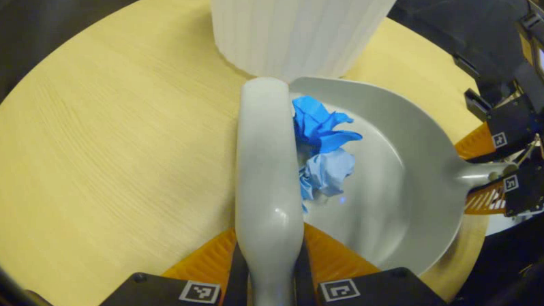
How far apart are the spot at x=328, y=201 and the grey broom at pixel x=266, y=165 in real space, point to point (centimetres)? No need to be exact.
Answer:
Just about 9 centimetres.
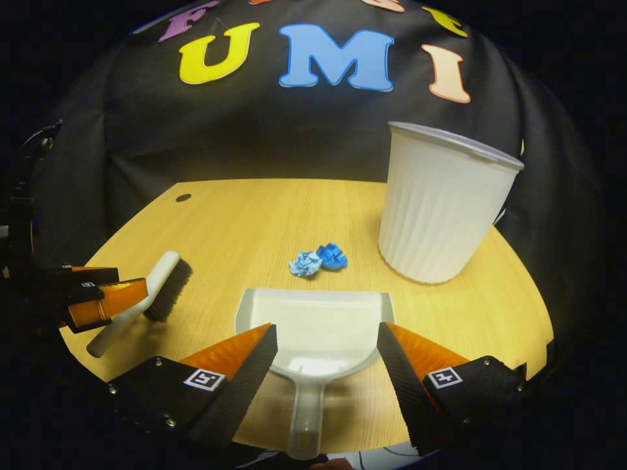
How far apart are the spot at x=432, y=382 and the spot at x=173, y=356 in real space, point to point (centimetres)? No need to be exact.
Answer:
Just about 28 centimetres.
